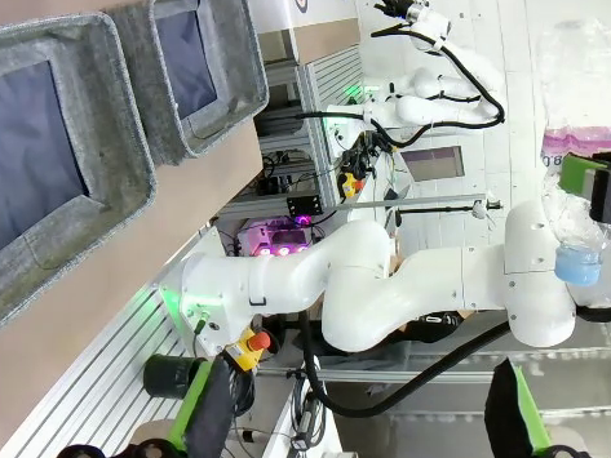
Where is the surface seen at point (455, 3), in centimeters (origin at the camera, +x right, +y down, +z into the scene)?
(96.8, -152.0, 276.4)

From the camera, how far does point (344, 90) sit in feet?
7.321

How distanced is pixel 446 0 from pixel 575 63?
3.029m

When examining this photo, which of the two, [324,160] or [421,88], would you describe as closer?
[324,160]

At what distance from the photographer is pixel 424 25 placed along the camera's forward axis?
66.76 inches

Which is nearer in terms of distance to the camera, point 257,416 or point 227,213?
point 257,416

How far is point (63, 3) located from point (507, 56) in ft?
9.820

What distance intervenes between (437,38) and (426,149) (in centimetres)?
92.1

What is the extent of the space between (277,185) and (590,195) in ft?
6.751

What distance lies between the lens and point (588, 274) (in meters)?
0.255

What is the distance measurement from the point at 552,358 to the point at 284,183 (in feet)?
8.133

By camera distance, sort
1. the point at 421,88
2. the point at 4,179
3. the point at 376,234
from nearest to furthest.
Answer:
the point at 4,179 < the point at 376,234 < the point at 421,88

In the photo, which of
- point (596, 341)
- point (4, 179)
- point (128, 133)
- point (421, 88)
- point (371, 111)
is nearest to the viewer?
point (4, 179)

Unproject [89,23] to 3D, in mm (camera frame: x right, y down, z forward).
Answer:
(-228, -216, 424)

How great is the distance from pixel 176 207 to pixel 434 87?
2.077 meters

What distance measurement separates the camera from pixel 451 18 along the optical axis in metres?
2.824

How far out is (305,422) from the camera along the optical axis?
111.0 cm

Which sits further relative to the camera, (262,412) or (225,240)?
(225,240)

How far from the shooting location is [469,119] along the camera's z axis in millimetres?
1736

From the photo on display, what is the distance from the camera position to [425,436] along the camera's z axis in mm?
2909

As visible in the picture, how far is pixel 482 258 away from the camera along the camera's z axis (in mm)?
687

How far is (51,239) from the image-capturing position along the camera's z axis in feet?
1.457

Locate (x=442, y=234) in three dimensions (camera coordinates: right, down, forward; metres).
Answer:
(1.015, 0.033, 3.380)
